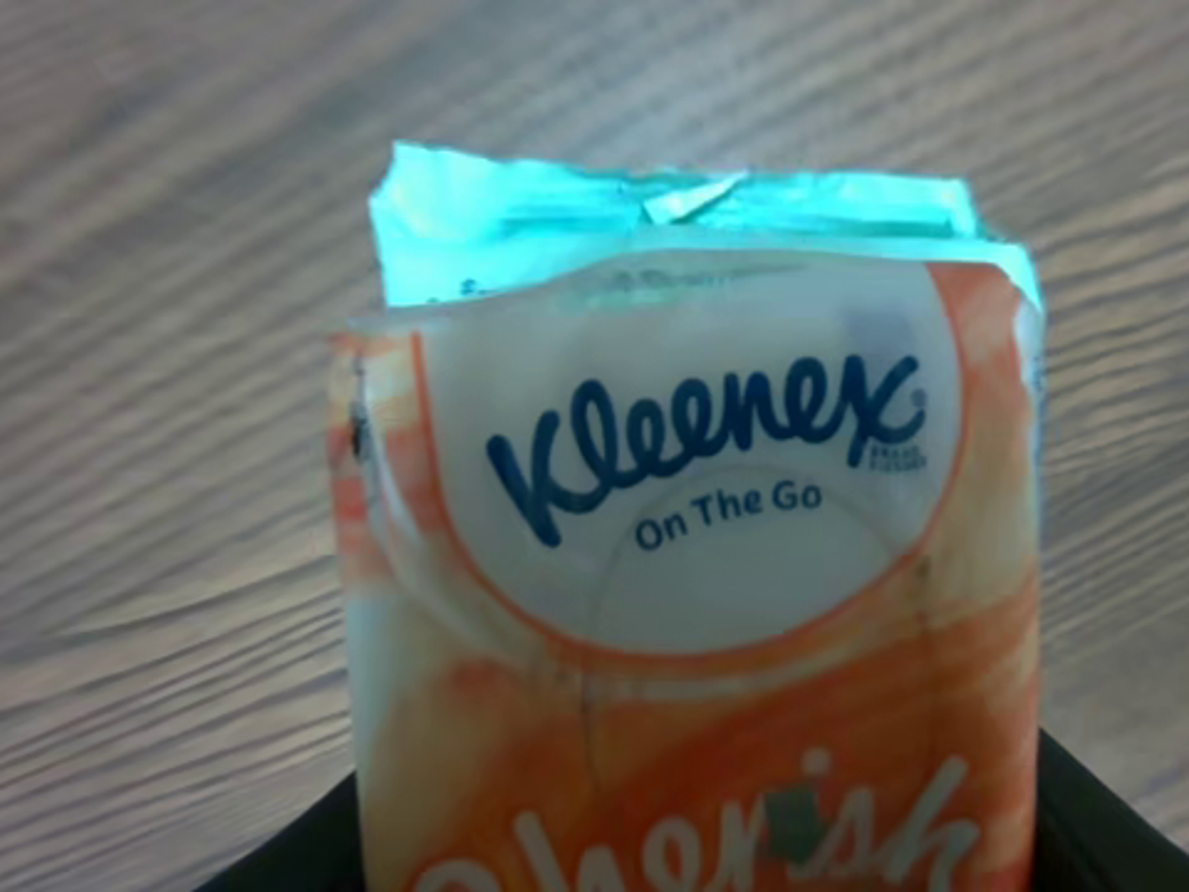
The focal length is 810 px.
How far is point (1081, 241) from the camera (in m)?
0.22
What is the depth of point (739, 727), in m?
0.06
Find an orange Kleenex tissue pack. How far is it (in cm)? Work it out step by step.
Location: (684, 412)
Endpoints: (334, 517), (1035, 522)
Size in pixels = √((1035 - 334)² + (522 - 517)²) = 701 px
True size ≈ 5.4 cm
Distance from the camera = focal length · true size / size in pixels = 810 · 5.4 / 701 = 6.2 cm
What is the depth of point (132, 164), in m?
0.20
